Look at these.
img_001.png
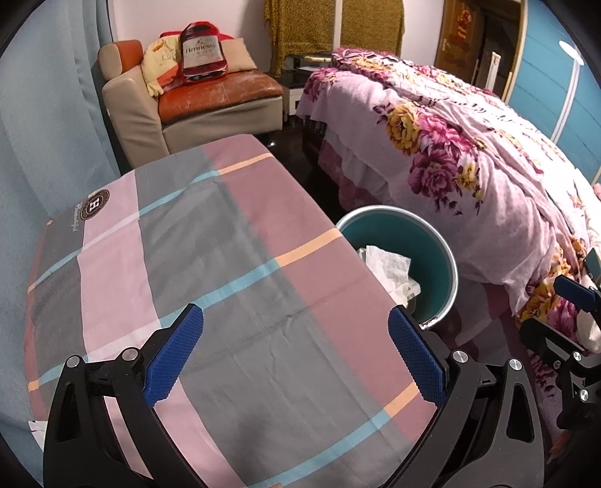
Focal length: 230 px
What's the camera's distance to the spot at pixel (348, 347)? roughly 21.4 centimeters
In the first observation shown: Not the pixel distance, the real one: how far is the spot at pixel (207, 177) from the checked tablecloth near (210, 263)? roughly 17.1 centimeters
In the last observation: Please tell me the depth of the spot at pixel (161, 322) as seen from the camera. roughly 22.1 centimeters
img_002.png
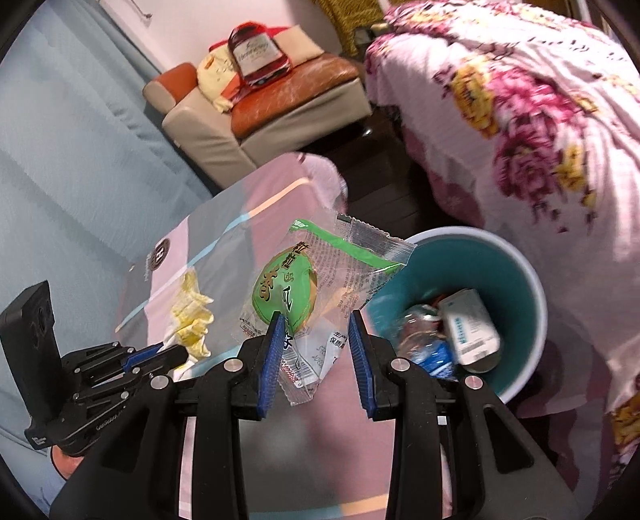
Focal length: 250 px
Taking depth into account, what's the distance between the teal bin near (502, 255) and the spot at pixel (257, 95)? roughly 126.7 centimeters
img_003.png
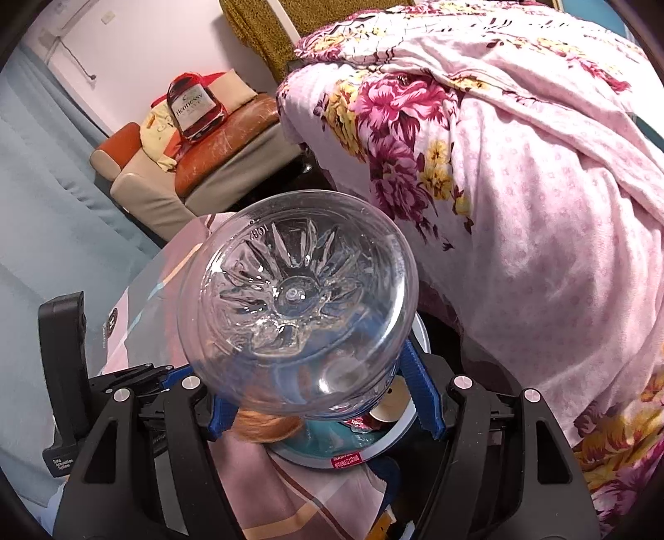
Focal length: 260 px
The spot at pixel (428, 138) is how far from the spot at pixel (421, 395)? roughly 21.3 centimeters
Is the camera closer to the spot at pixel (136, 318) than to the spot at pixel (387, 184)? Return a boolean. false
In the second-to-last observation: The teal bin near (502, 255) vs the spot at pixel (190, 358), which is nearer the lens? the spot at pixel (190, 358)
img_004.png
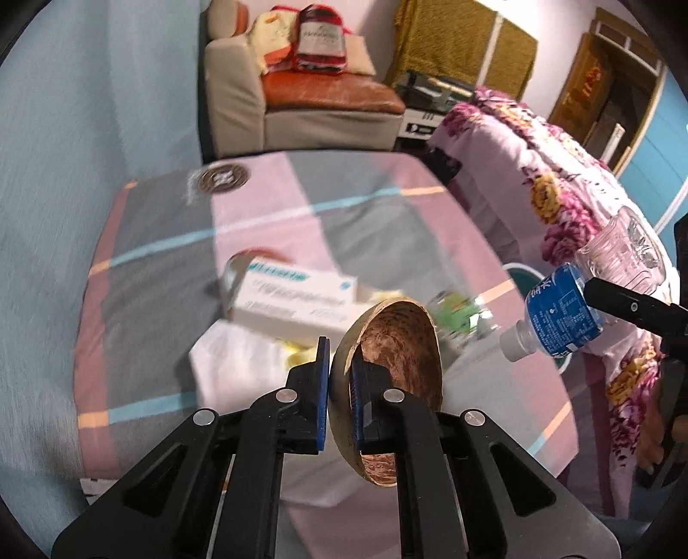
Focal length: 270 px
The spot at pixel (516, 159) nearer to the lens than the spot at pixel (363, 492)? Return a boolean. false
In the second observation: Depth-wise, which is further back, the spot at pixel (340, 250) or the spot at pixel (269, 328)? the spot at pixel (340, 250)
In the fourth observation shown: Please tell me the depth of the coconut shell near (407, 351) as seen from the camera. roughly 16.0 centimeters
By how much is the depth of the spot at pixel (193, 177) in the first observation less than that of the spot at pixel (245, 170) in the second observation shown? 77.8 centimeters
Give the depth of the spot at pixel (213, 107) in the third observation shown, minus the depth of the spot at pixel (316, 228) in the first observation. 75.9 centimeters
